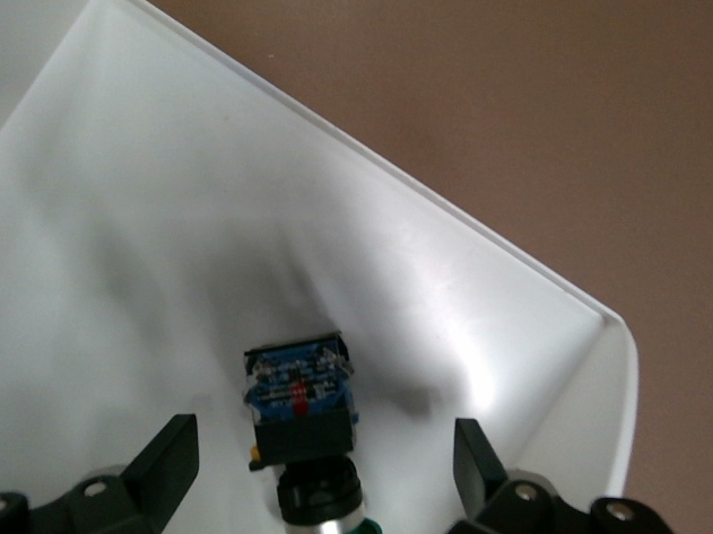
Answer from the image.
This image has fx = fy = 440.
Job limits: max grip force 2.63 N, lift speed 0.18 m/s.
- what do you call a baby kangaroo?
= A baby kangaroo is called a joey.
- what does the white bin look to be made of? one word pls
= Plastic
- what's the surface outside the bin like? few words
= Plain brown surface
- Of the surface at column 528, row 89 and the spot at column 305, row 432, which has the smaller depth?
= spot at column 305, row 432
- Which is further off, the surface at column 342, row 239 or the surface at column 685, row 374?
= surface at column 685, row 374
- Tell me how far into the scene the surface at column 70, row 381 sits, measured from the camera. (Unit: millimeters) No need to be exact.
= 177
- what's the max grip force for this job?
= The max grip force is 2.63 N.
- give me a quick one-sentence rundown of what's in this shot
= Two black gripper fingers reach into a white bin around a small part with a black body and a blue section showing electronic components.
